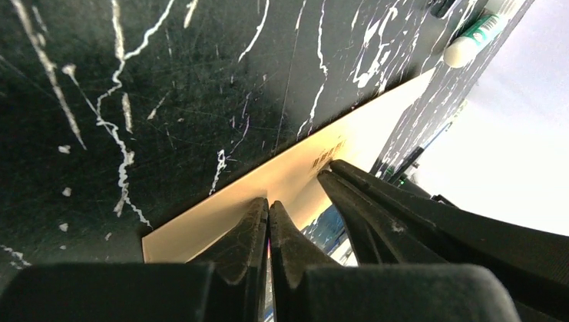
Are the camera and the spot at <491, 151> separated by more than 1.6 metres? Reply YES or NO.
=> NO
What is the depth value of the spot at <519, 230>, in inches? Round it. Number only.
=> 5
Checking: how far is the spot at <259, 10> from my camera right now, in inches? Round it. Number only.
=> 3
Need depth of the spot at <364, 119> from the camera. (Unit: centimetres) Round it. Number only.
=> 19
